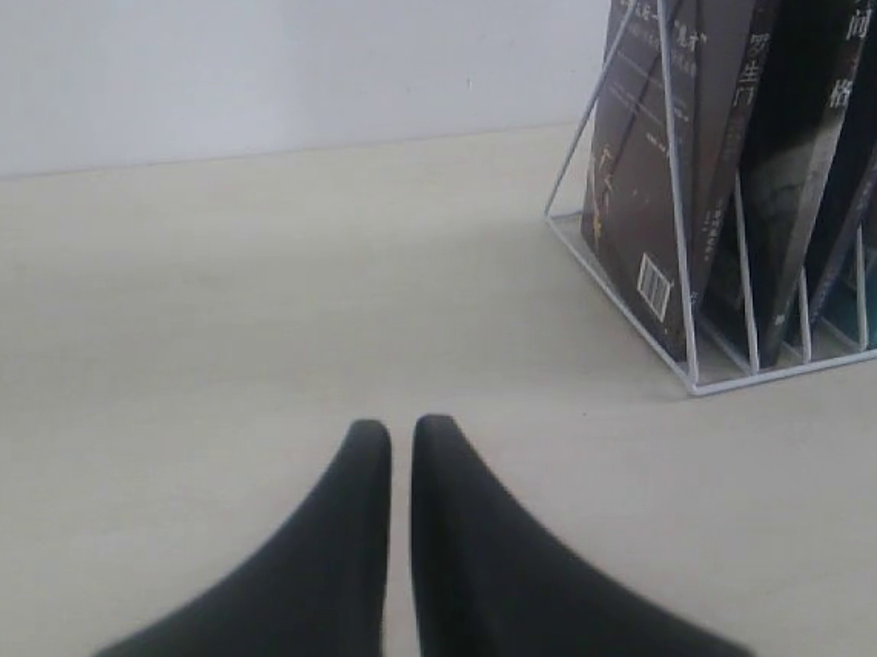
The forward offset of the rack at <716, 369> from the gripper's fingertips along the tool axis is 27.0 centimetres.
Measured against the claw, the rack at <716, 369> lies right.
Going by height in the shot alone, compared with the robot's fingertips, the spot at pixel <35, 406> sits higher.
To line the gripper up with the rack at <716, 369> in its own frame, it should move 16.8 centimetres right and 10.4 centimetres down.
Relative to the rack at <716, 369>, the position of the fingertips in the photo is lower.
